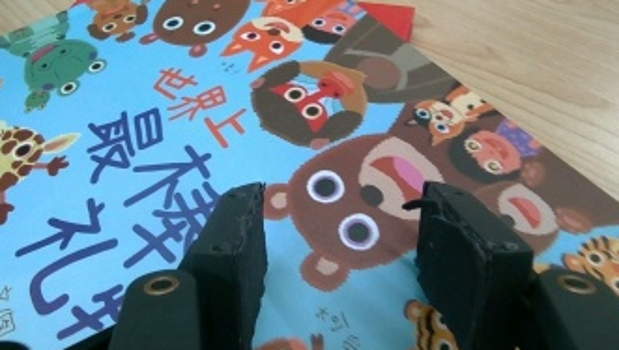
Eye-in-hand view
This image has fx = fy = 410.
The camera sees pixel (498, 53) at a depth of 18.4 cm.
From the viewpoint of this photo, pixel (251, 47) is 16.8 cm away.
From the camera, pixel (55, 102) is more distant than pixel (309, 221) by 4.1 cm.
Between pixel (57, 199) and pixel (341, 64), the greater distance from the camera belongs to pixel (341, 64).
